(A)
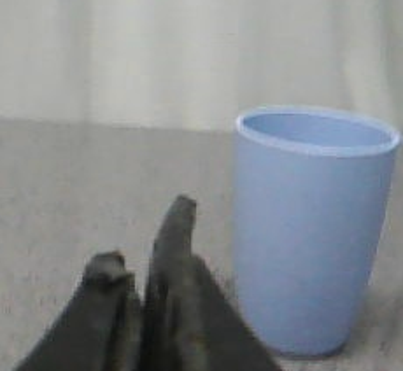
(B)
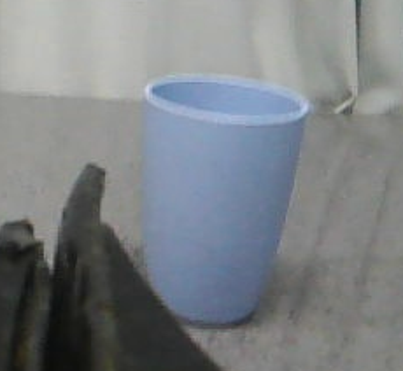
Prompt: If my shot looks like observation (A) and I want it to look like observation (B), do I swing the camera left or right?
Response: right

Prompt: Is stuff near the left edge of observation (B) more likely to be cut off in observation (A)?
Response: no

